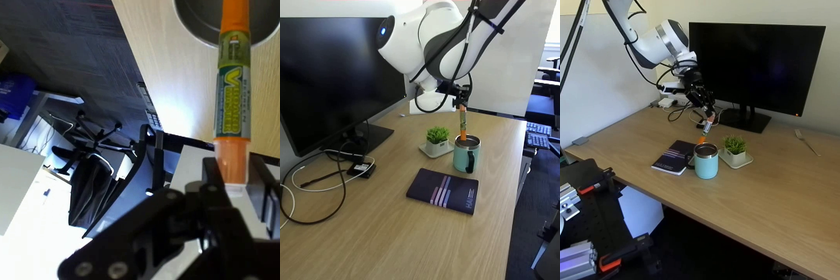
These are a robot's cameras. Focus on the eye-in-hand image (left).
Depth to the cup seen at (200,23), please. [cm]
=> 23.7 cm
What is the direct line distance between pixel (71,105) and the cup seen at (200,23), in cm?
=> 260.0 cm
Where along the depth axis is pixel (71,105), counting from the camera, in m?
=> 2.741 m
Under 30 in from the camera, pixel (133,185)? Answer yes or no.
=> No
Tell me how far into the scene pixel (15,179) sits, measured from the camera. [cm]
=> 239.1 cm
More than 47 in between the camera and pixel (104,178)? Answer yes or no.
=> Yes
